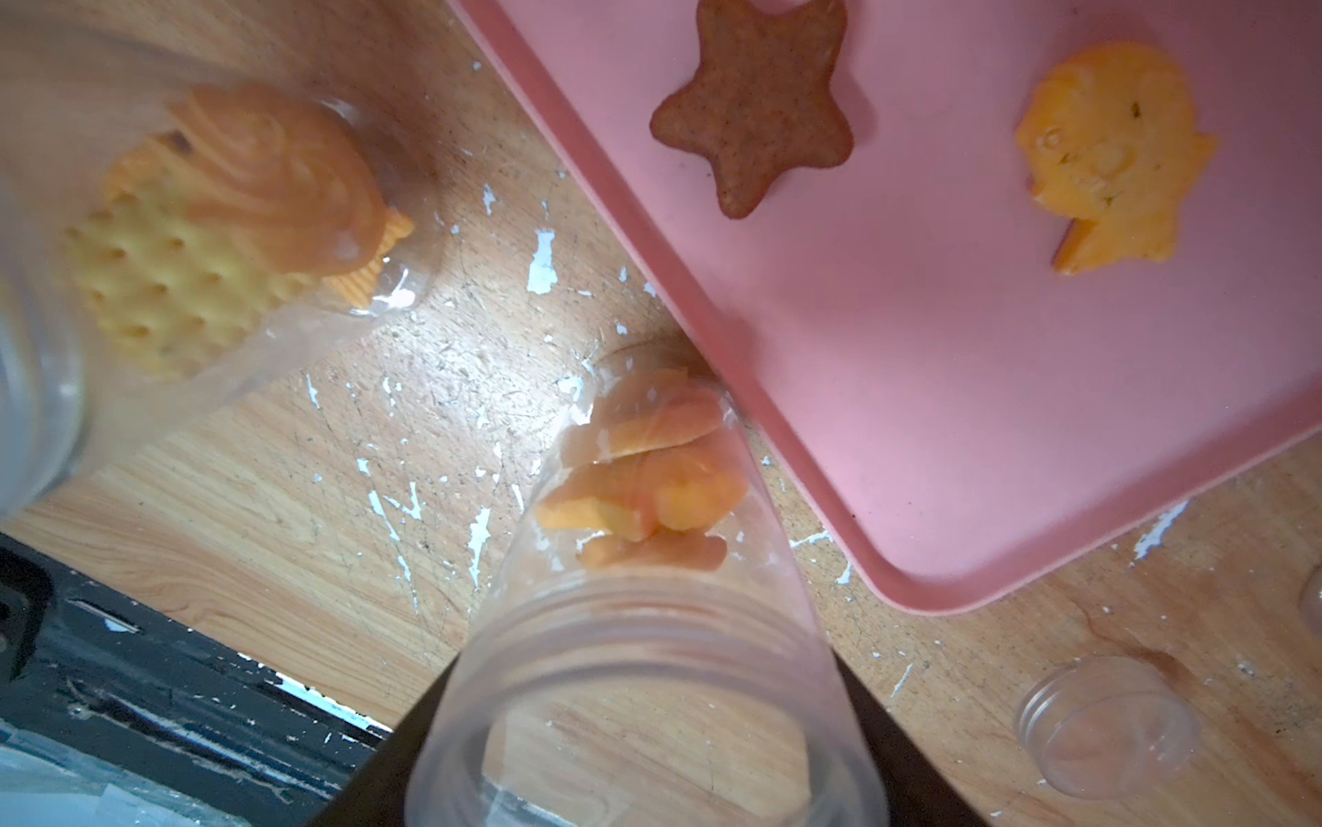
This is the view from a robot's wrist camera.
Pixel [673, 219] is 0 centimeters above the table.
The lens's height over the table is 16 centimeters.
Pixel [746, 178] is 2 centimeters above the table.
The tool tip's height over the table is 9 centimeters.
